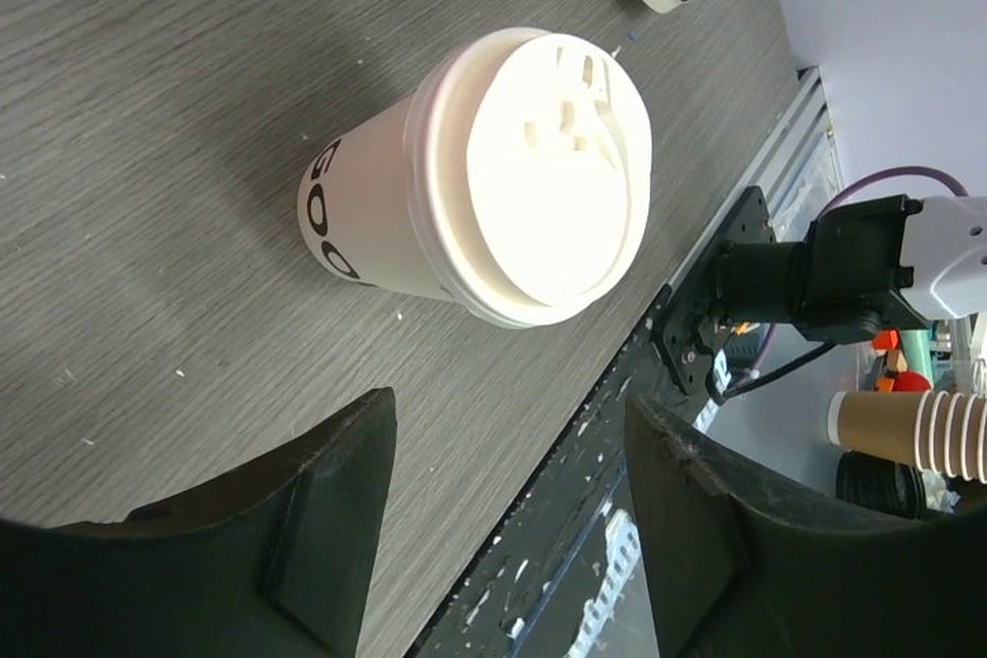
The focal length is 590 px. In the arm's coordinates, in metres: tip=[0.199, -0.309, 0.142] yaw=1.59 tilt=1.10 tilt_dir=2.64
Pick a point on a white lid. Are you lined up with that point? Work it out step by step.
White lid: at (559, 133)
Spot straight below the gripper: (290, 378)
Error right in the picture ≈ 0.027 m
Error up in the picture ≈ 0.075 m
Picture right, in the arm's axes = (cos(yaw), sin(yaw)) = (cos(1.59), sin(1.59)) = (-0.019, 1.000)
Picture up, in the arm's axes = (-sin(yaw), cos(yaw)) = (-1.000, -0.019)
Move = error right × picture right + error up × picture up = 0.027 × (-0.019, 1.000) + 0.075 × (-1.000, -0.019) = (-0.076, 0.026) m
Goal = tip + move = (0.199, -0.309) + (-0.076, 0.026) = (0.123, -0.283) m
Distance to move = √((-0.076)² + 0.026²) = 0.080 m
Lined up (within 0.02 m)? 0.080 ≥ 0.02, so no
